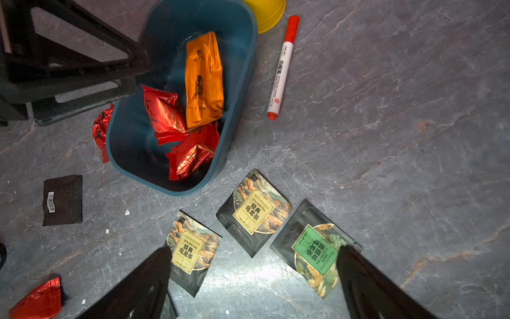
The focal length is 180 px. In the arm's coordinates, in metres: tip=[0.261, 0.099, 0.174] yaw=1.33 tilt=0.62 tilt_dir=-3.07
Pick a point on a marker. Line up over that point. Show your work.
Marker: pixel (273, 110)
Where the gripper would land: (277, 209)
Error right in the image ≈ -0.003 m
Error up in the image ≈ 0.129 m
Image right, in the arm's axes = (cos(yaw), sin(yaw)) = (cos(1.33), sin(1.33)) = (0.238, 0.971)
Image up, in the arm's axes = (-sin(yaw), cos(yaw)) = (-0.971, 0.238)
Move = error right × image right + error up × image up = -0.003 × (0.238, 0.971) + 0.129 × (-0.971, 0.238) = (-0.126, 0.028) m
Goal = tip + move = (0.261, 0.099) + (-0.126, 0.028) = (0.135, 0.127) m
Length of the move = √((-0.126)² + 0.028²) = 0.129 m
Lined up before moving (within 0.02 m)? 0.129 ≥ 0.02, so no
